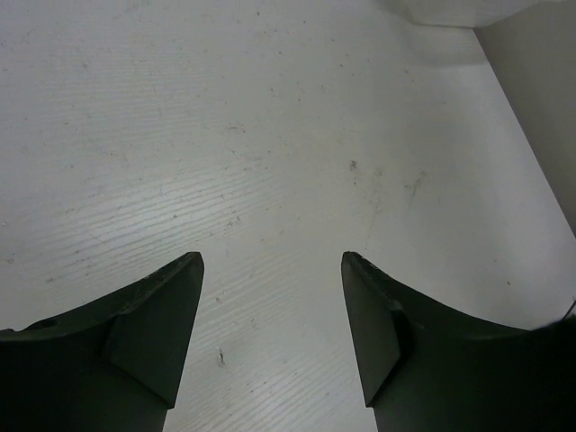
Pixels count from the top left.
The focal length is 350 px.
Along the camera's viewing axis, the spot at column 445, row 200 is 0.38 metres out.
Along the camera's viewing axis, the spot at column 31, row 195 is 0.19 metres out.
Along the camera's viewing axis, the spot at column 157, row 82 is 0.24 metres out.
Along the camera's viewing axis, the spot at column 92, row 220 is 0.20 metres out.
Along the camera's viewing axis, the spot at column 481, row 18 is 0.44 metres out.
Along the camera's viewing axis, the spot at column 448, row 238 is 0.36 metres out.
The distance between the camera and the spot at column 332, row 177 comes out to 0.30 metres.
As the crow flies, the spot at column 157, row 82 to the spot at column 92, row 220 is 0.11 metres.
